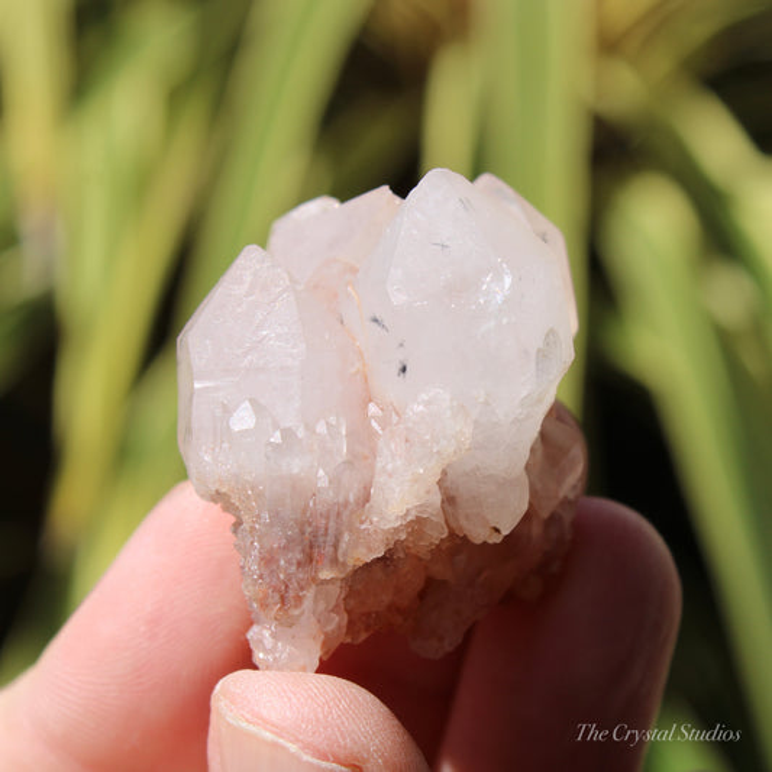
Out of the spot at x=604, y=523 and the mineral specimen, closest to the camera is the mineral specimen.
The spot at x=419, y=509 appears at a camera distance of 12.2 centimeters.
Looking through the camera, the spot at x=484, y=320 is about 12.2 centimeters away.
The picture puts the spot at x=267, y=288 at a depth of 12.6 centimeters.
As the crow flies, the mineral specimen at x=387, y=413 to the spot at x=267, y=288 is 1.5 centimeters.
